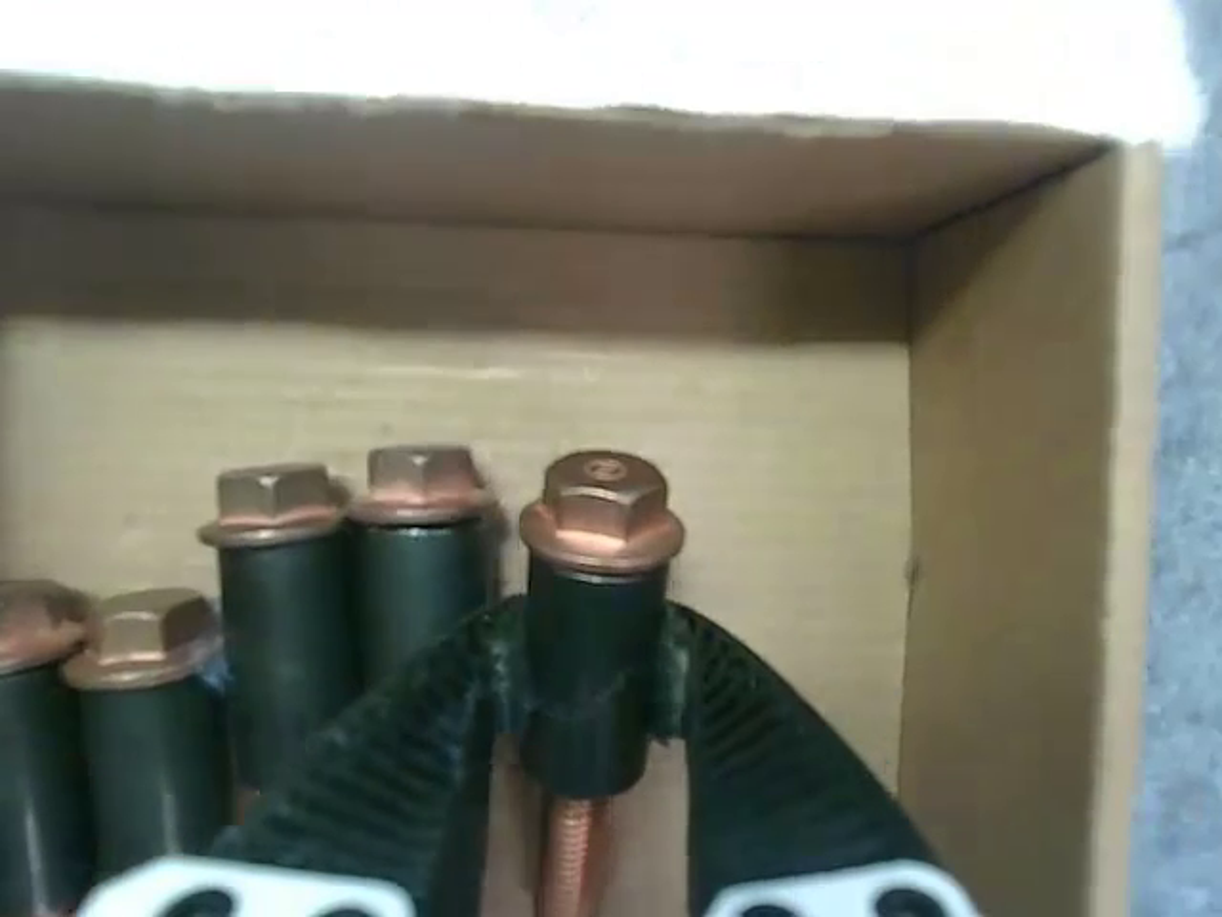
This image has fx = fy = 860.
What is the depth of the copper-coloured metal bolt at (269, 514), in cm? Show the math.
Real size ≈ 1.0 cm
Opposite edges: (265, 467), (273, 543)
Size in the image = √((273 − 265)² + (543 − 467)²) = 76 px
Depth = focal length × real size ÷ size in the image = 860 × 1.0 ÷ 76 = 11.3 cm
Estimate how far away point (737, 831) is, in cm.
8.2
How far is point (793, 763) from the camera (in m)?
0.091
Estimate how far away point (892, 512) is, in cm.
13.7
